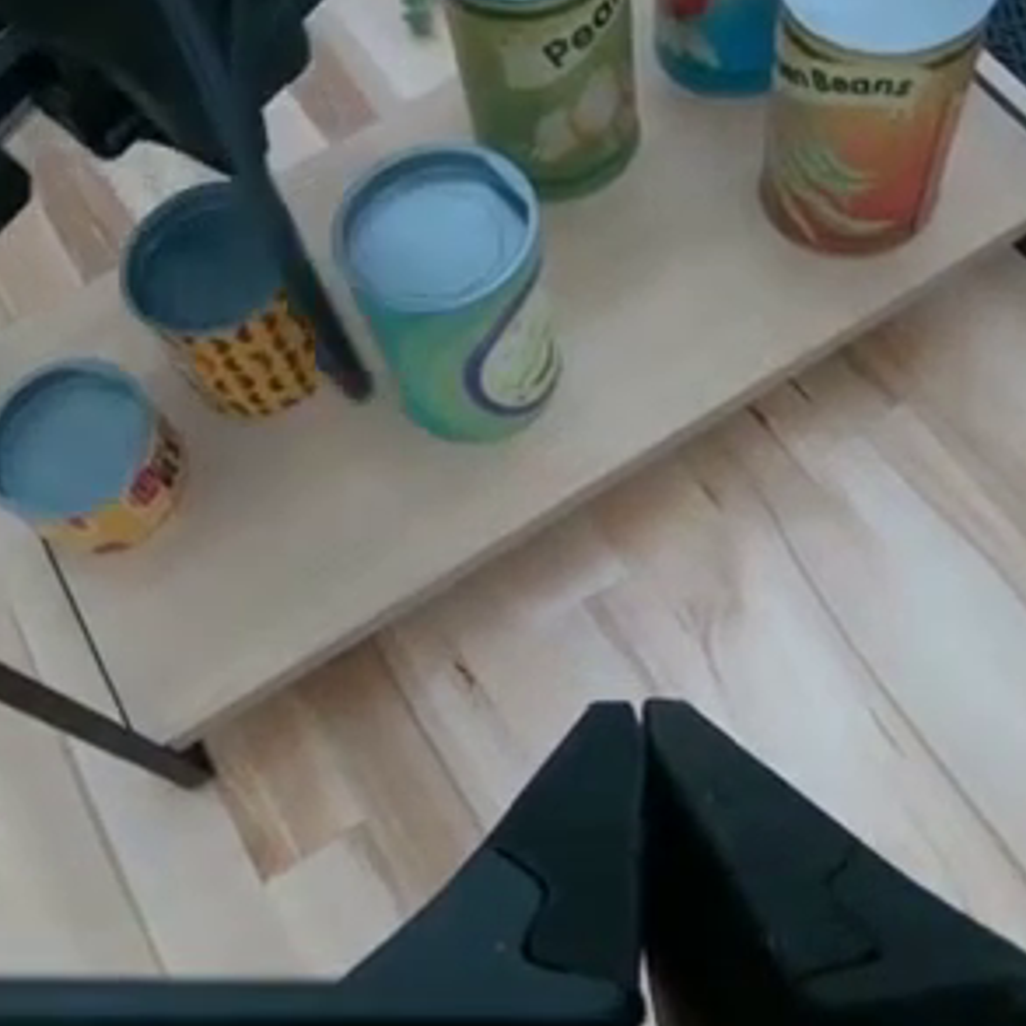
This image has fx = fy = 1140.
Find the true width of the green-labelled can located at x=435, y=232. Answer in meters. Approx. 0.054 meters.
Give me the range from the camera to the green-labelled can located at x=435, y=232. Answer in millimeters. Approx. 342 millimeters.
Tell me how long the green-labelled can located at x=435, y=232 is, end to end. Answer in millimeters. Approx. 101 millimeters.
